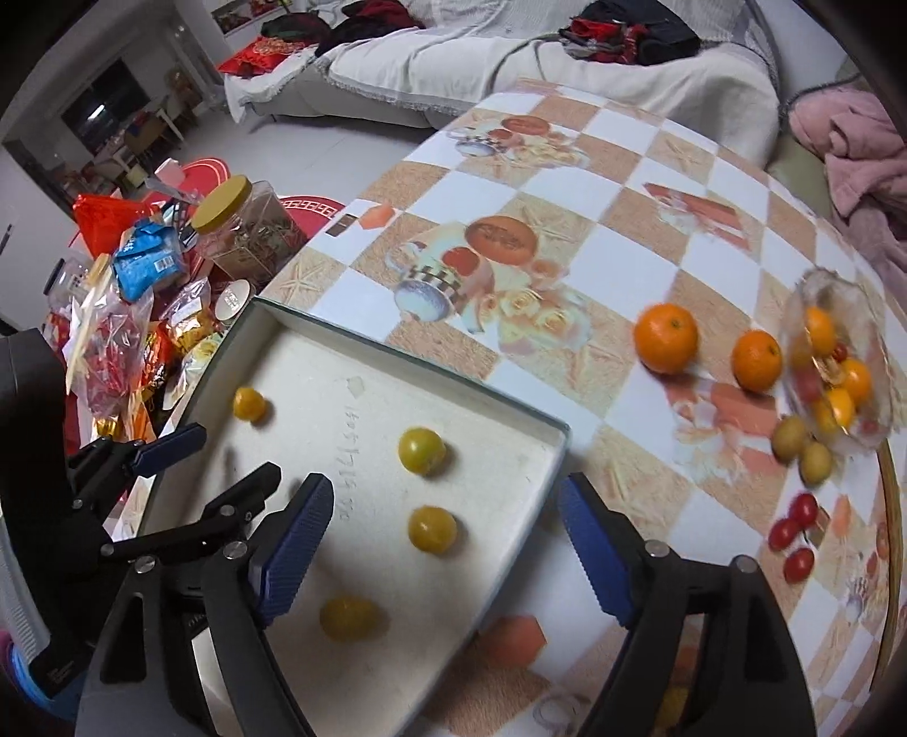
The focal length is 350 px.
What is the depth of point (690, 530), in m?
0.138
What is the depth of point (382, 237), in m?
0.242
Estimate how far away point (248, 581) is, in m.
0.066
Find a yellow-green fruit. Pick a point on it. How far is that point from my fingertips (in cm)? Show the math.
Where the fingertips would meet: at (448, 483), depth ≈ 12.9 cm
Yellow-green fruit: at (432, 525), depth ≈ 14.6 cm
Ahead = object depth - fingertip depth = 14.6 - 12.9 = 1.7 cm
Right of the fingertips ≈ -0.7 cm
Down from the fingertips ≈ 2.5 cm
Distance = √(ahead² + right² + down²) = √(1.7² + (-0.7)² + 2.5²) = 3.1 cm
